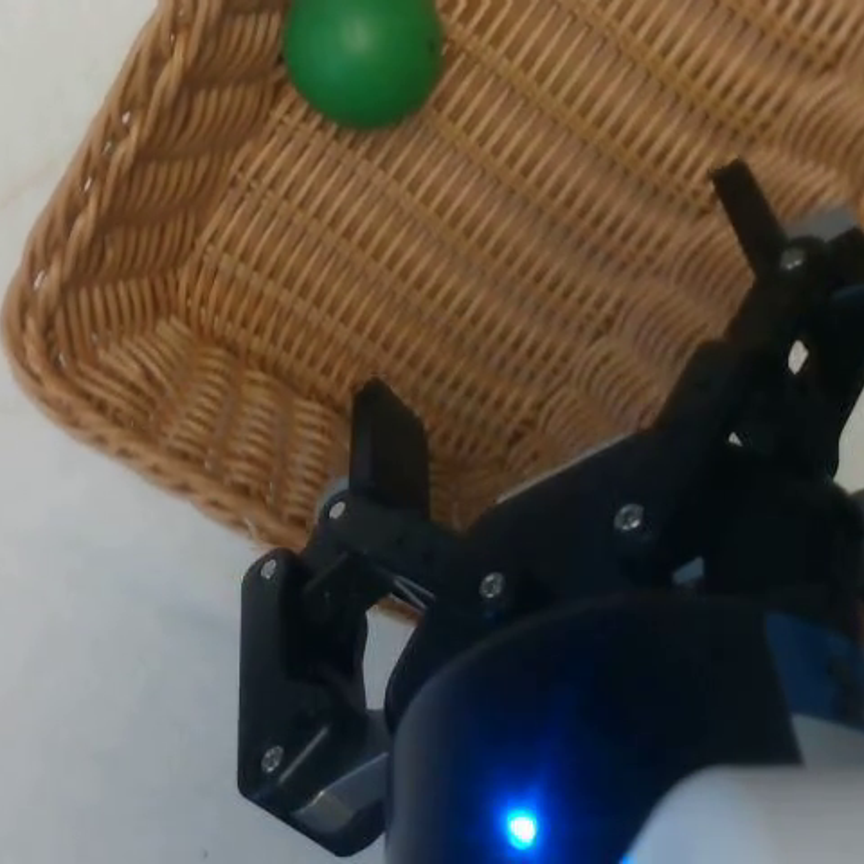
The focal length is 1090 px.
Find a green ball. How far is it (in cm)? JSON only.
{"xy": [364, 54], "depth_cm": 30.4}
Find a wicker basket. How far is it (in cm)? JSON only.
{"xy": [89, 351], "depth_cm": 33.9}
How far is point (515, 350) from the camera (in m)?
0.366
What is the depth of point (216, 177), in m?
0.342
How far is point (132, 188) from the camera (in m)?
0.314
